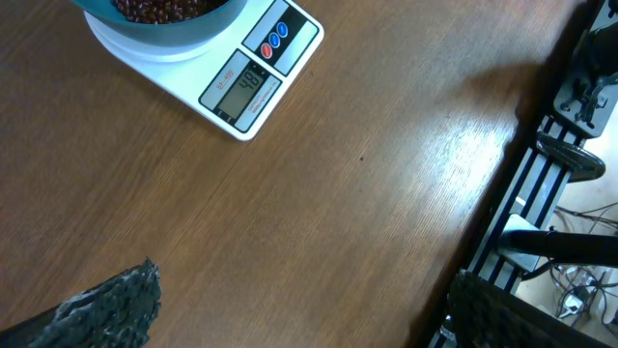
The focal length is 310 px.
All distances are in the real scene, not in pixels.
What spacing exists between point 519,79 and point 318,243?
12.63 inches

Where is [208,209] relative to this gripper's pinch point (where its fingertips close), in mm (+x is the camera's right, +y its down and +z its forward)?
(-100, 1, 216)

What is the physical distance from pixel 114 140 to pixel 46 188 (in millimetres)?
74

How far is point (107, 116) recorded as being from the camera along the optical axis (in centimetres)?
30.8

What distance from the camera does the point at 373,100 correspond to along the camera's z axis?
1.153 feet

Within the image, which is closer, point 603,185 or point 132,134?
point 132,134

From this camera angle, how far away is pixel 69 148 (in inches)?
11.77

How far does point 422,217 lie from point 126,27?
12.67 inches

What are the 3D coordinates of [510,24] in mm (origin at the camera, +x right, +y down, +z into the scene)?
(254, -189, 393)

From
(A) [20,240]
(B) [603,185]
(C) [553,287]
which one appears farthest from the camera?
(B) [603,185]

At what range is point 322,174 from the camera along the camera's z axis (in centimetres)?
33.2

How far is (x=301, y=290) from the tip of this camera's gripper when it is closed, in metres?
0.235

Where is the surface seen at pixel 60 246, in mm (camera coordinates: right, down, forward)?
(-232, 67, 288)

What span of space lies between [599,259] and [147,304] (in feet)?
1.004

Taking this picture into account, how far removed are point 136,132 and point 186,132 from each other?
0.048 m

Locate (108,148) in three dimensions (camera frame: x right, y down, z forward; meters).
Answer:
(-0.197, -0.025, 0.304)

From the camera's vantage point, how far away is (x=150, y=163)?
30.8cm

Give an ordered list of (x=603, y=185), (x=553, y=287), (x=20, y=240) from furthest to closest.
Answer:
(x=603, y=185) > (x=553, y=287) > (x=20, y=240)

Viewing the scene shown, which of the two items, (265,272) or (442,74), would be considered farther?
(442,74)

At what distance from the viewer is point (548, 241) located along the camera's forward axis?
284 mm

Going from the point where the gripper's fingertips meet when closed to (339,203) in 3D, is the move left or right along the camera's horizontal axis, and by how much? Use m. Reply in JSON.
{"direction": "right", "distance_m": 0.032}

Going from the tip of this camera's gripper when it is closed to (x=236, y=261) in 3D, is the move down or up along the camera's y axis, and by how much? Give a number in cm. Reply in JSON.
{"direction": "down", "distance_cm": 5.2}

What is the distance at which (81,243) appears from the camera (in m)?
0.291

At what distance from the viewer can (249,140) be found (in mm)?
325

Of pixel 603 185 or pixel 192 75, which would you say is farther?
pixel 603 185

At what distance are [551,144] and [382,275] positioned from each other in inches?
9.45

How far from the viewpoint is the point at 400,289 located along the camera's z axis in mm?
331
